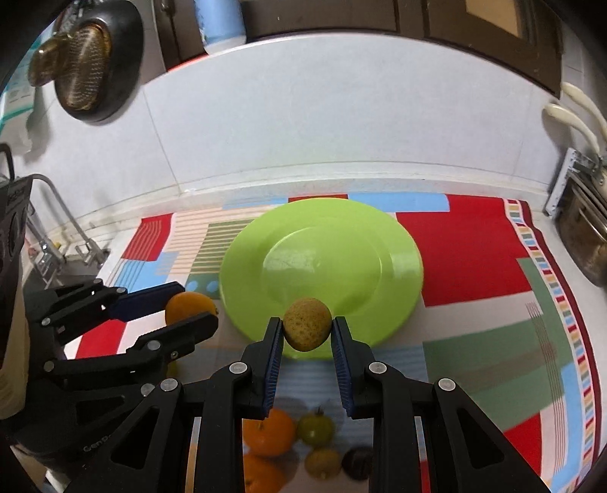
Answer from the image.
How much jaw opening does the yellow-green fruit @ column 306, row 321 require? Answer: Around 26 mm
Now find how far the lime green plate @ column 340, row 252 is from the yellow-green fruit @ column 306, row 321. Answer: Around 163 mm
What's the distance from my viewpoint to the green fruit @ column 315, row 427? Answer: Around 133 mm
